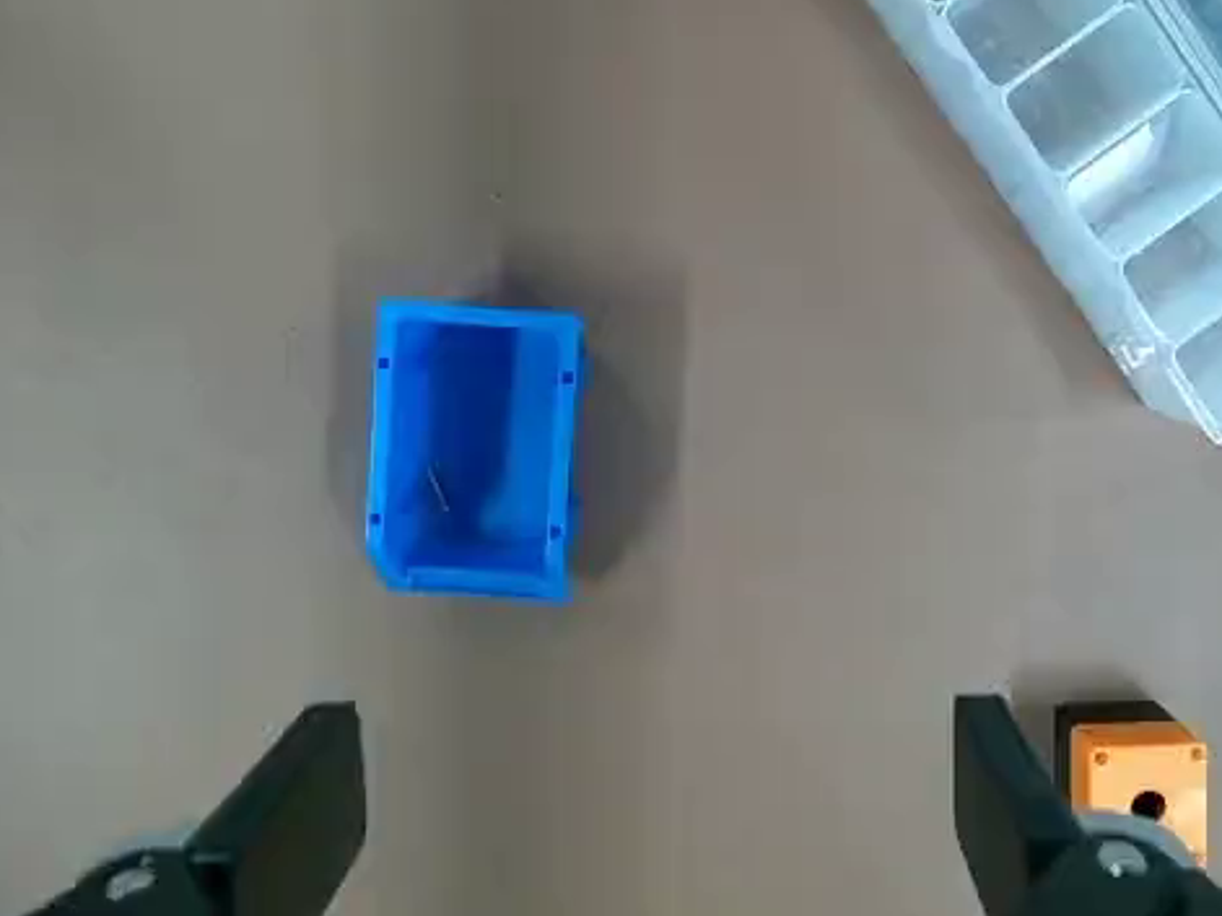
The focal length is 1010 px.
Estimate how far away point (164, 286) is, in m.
0.630
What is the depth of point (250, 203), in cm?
62.8
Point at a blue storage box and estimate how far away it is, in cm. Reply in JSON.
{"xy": [473, 385], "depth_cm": 63.7}
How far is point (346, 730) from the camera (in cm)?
13.8
